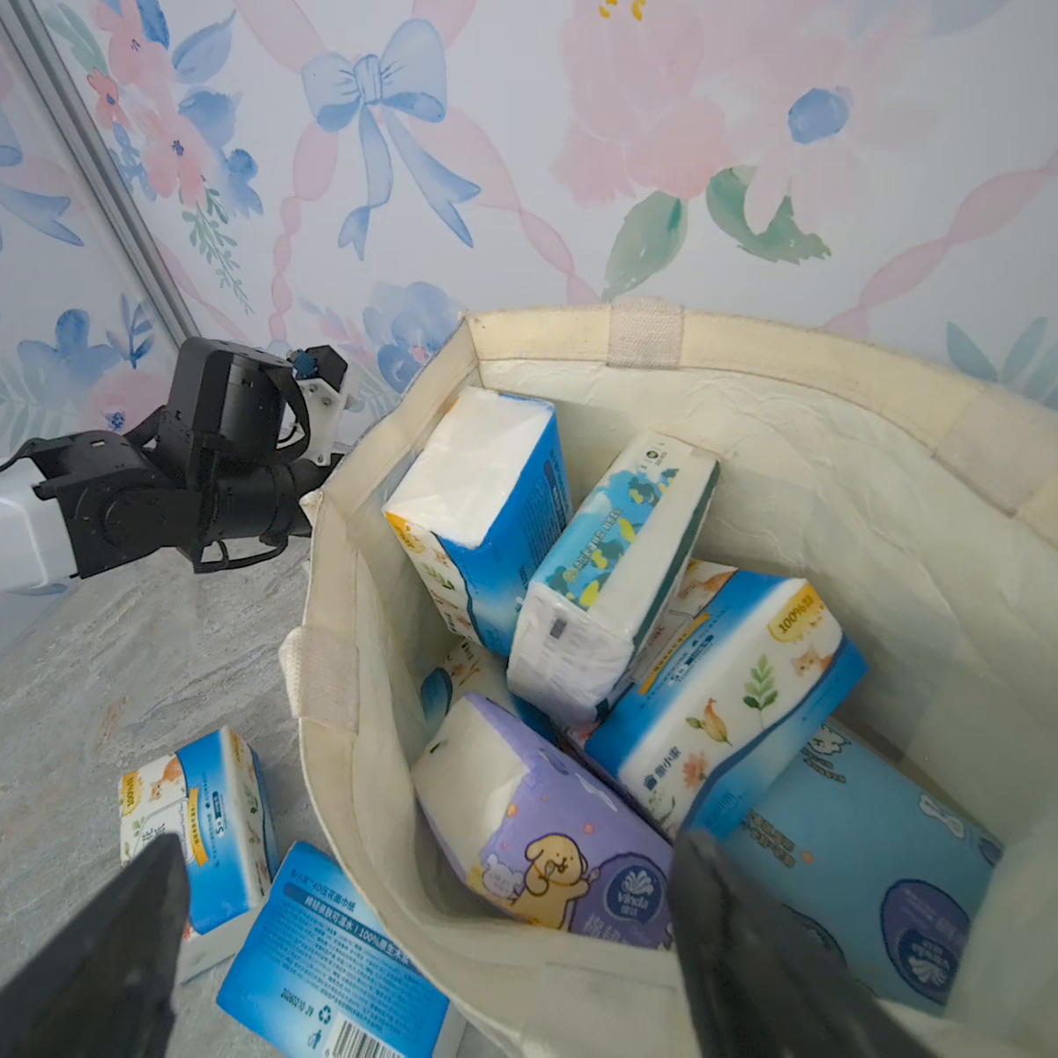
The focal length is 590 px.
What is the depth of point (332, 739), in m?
0.238
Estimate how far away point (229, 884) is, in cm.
39.3
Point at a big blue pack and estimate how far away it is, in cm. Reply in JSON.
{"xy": [859, 852], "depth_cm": 29.4}
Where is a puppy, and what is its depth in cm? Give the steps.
Position in the image: (552, 882)
Endpoints: (525, 872), (588, 890)
Size in the image = sqrt((588 - 525)^2 + (890 - 872)^2) = 66 px
Real size ≈ 2.6 cm
Distance from the camera = focal length * real size / size in the image = 590 * 2.6 / 66 = 23.2 cm
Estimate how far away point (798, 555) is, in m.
0.349
